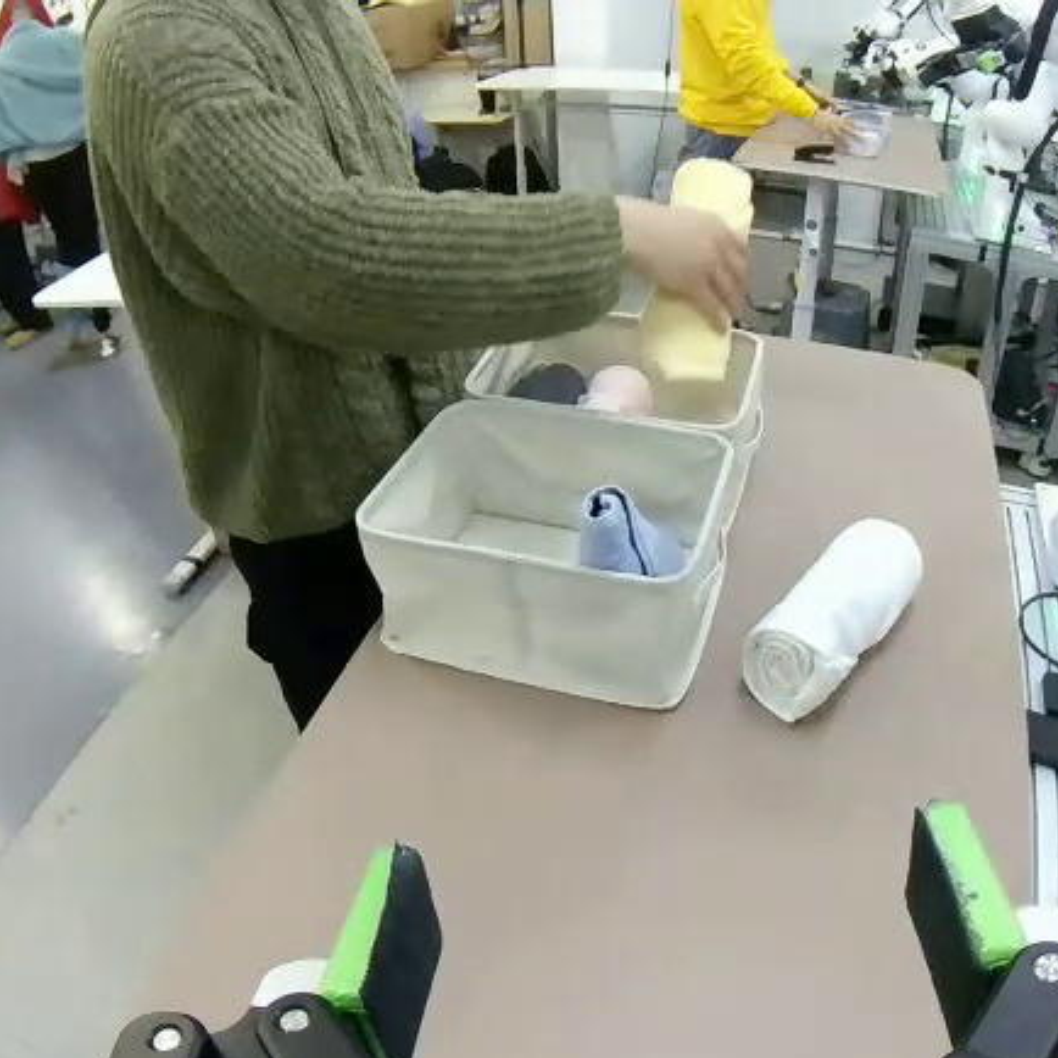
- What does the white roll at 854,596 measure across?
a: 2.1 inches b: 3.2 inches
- b: 3.2 inches
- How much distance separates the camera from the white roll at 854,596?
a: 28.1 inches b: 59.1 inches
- a: 28.1 inches
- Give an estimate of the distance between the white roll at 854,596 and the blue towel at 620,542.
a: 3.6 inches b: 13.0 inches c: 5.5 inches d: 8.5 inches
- d: 8.5 inches
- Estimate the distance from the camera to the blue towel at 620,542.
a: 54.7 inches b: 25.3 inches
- b: 25.3 inches
